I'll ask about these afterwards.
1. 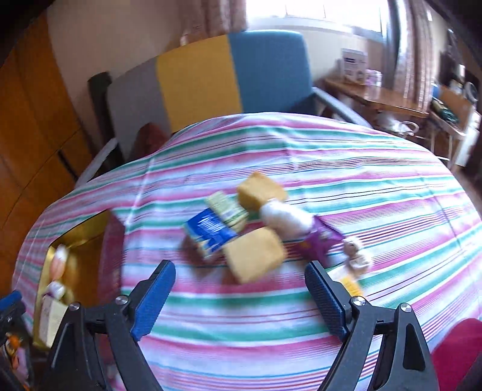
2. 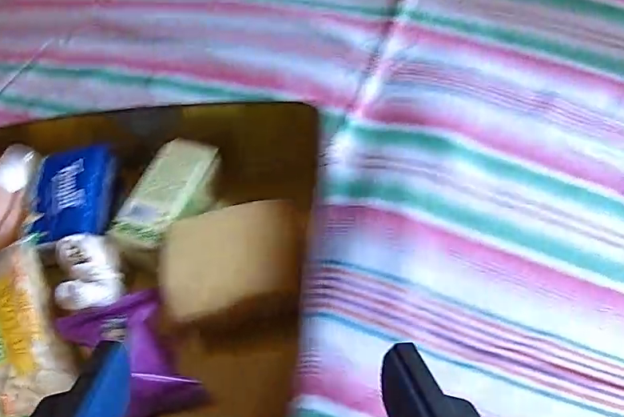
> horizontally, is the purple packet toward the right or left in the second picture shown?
left
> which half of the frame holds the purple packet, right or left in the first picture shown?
right
